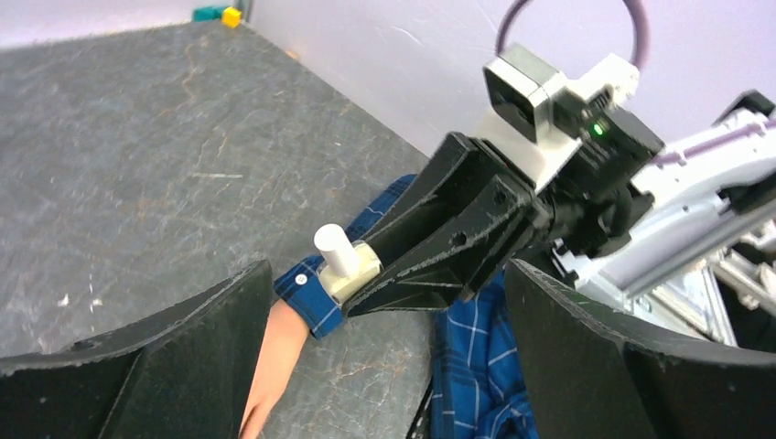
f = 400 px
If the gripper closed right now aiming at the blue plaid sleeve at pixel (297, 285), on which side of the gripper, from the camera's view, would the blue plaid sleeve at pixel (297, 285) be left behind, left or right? Left
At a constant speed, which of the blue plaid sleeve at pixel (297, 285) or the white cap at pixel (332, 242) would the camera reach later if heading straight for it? The blue plaid sleeve
